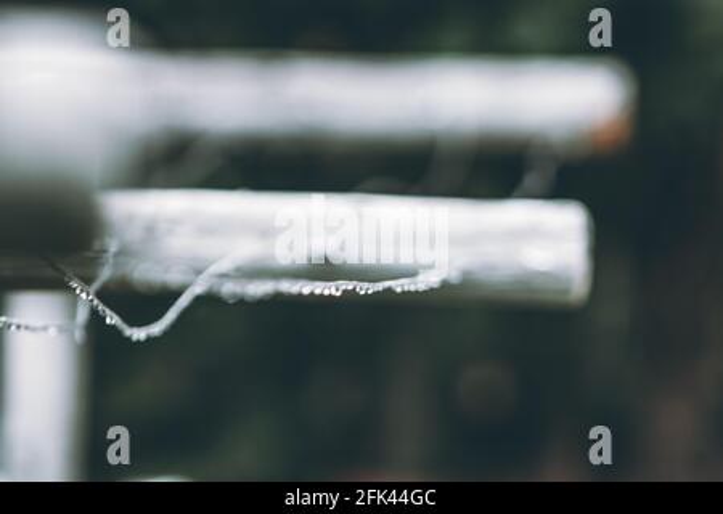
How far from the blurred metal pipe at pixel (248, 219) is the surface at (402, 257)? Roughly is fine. 2 in
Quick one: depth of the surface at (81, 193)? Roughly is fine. 19 in
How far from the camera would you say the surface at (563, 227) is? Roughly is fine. 20 in
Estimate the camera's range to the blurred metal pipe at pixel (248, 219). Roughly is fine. 19 in
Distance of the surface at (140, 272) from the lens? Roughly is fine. 18 in
